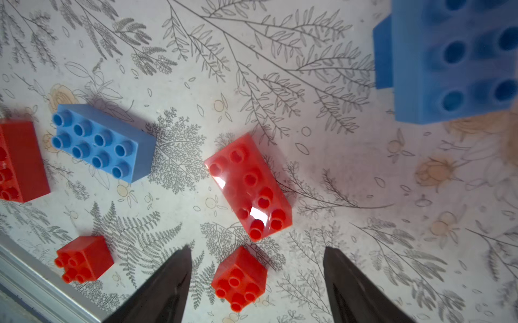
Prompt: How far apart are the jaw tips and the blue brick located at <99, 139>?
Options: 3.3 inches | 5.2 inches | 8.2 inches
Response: 5.2 inches

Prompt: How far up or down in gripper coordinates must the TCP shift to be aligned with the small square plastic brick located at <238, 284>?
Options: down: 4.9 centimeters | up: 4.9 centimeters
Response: down: 4.9 centimeters

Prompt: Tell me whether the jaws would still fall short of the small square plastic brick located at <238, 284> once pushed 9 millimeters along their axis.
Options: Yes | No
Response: Yes

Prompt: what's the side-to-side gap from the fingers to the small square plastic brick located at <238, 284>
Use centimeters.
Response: left: 1.8 centimeters

